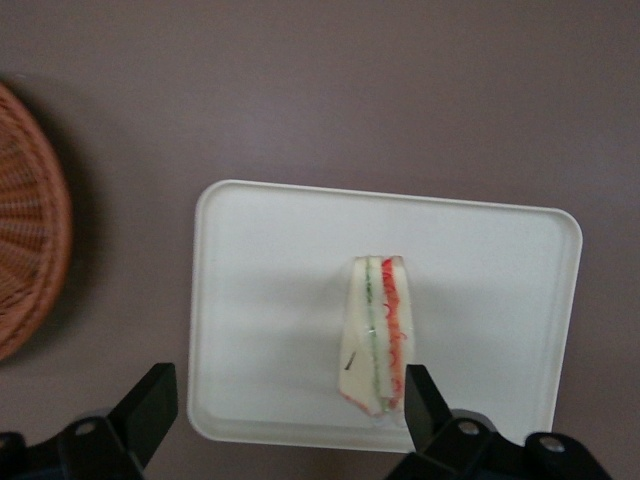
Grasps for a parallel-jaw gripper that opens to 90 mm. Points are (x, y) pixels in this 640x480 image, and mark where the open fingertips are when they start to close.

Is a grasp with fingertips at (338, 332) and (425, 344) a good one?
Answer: Yes

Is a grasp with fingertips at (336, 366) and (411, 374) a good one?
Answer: Yes

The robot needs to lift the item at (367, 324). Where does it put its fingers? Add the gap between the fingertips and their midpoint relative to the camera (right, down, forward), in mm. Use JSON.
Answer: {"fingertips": [[338, 345], [426, 356]], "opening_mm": 82, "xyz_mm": [55, 96, 353]}

